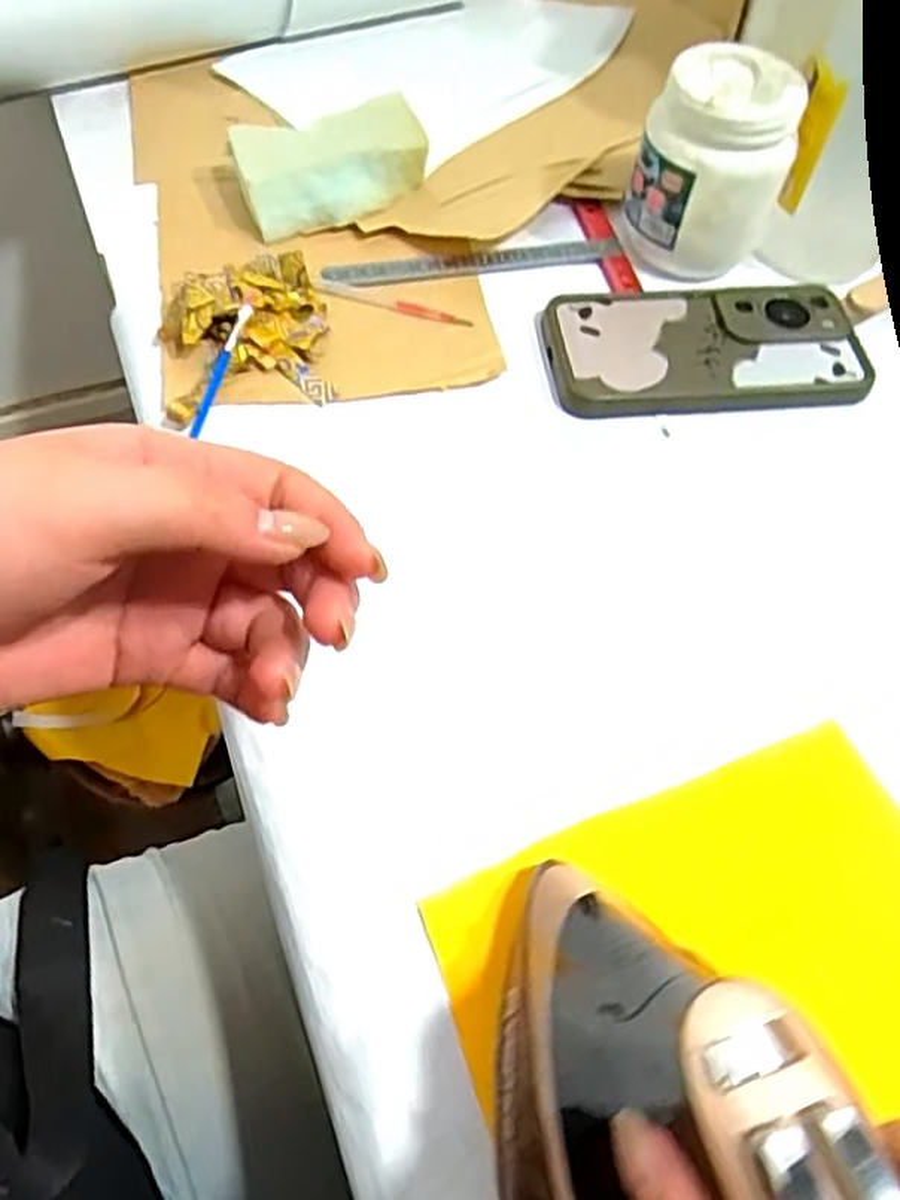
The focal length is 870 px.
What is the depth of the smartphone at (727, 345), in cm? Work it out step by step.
Edge pixels: (542, 355), (861, 343)
Physical size across the line of sight ~ 16.6 cm
Apparent size = sqrt((861 - 542)**2 + (355 - 343)**2) = 319 px
Depth = focal length * physical size / apparent size = 870 * 16.6 / 319 = 45.3 cm
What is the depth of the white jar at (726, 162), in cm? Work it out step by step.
Edge pixels: (756, 47), (666, 274)
Physical size across the line of sight ~ 13.0 cm
Apparent size = sqrt((756 - 666)**2 + (274 - 47)**2) = 244 px
Depth = focal length * physical size / apparent size = 870 * 13.0 / 244 = 46.4 cm
